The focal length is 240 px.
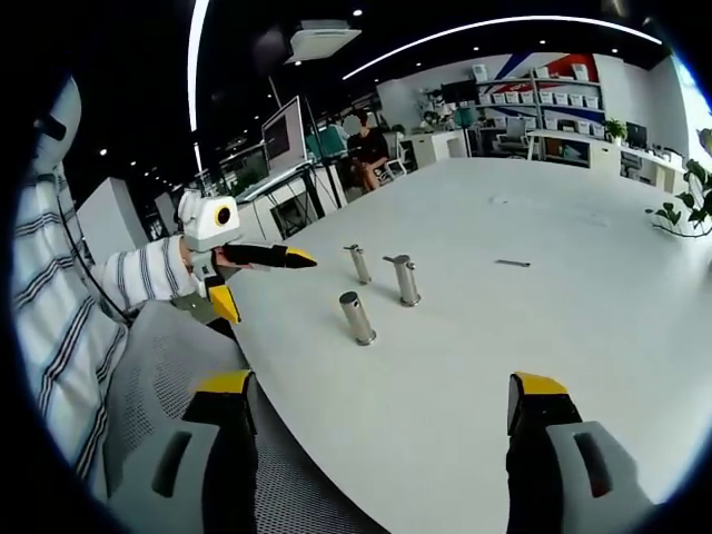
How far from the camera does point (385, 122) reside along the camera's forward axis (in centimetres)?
510.3

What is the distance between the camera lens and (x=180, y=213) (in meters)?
0.219

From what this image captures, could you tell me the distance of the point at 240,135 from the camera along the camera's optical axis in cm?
377.4

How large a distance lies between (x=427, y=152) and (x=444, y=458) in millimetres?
3632

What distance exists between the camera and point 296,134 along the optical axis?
0.666 m

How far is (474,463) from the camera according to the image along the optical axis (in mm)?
125

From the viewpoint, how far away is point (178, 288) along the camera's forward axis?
261 millimetres

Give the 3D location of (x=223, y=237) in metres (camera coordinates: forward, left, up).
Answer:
(0.266, 0.194, 0.047)

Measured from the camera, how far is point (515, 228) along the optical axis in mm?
373

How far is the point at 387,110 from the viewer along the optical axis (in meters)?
4.903

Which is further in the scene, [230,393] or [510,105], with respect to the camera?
[510,105]

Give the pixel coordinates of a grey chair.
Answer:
(167,367)

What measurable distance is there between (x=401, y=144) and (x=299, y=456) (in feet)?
12.909

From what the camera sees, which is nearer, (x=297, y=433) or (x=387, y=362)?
(x=297, y=433)

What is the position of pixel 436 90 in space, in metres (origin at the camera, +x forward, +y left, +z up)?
(3.943, -1.444, 4.029)

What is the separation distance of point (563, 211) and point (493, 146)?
4.688 meters

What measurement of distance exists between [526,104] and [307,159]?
5050 millimetres

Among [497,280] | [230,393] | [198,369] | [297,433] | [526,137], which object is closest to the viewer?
[230,393]

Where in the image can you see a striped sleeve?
[147,274]
